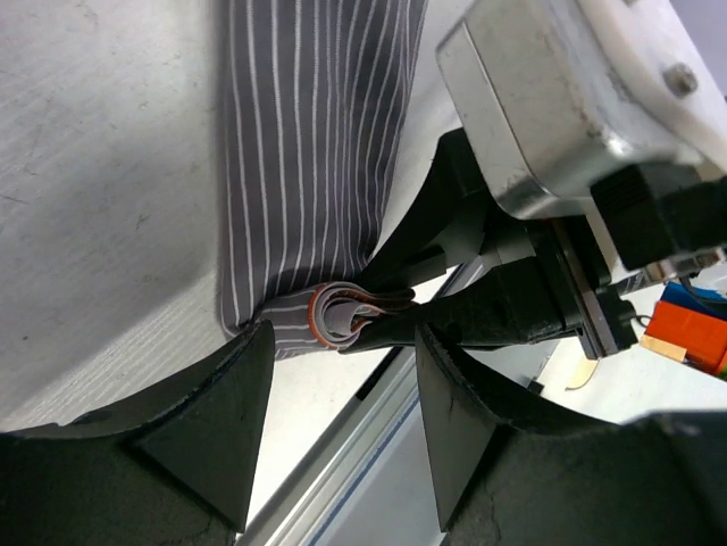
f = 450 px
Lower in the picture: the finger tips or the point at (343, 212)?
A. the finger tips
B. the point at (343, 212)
A
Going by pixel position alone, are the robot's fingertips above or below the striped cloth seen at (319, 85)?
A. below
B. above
A
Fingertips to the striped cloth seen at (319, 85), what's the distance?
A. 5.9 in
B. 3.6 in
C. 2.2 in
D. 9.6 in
B
